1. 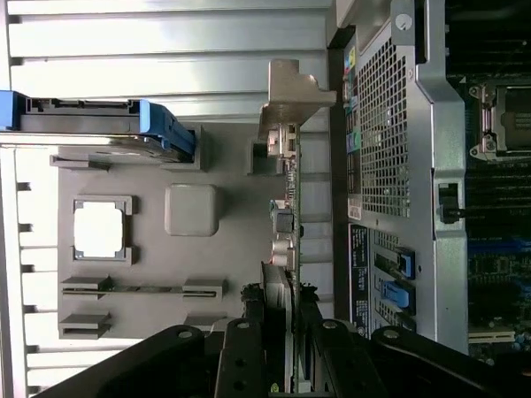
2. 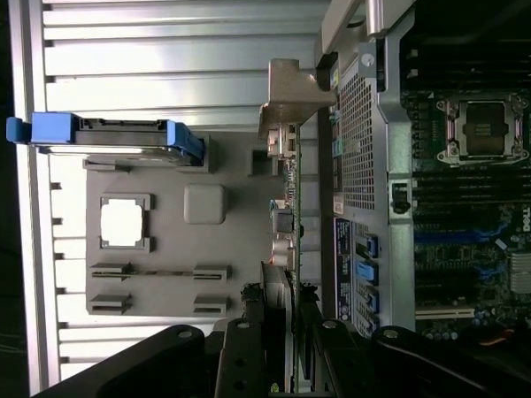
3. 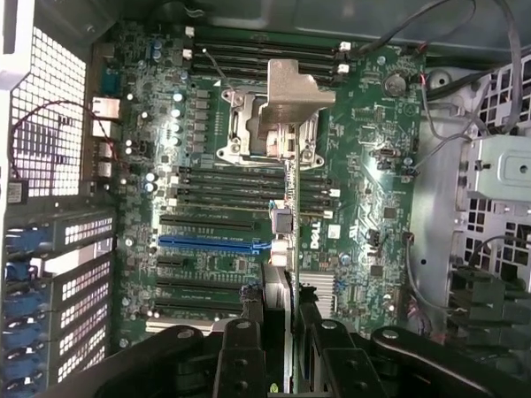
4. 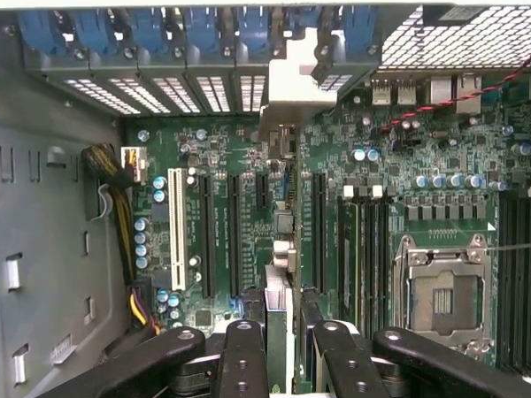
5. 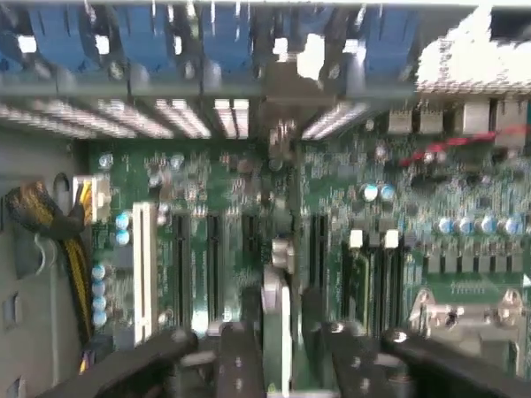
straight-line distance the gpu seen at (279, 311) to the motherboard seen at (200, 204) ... 95 millimetres.
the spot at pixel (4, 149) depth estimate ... 142 millimetres.
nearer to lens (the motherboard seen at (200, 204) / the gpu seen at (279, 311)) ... The gpu.
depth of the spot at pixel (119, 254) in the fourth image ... 244 millimetres.
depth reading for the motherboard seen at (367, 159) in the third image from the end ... 339 millimetres.
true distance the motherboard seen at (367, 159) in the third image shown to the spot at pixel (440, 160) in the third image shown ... 80 millimetres.
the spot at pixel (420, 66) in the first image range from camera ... 184 millimetres.
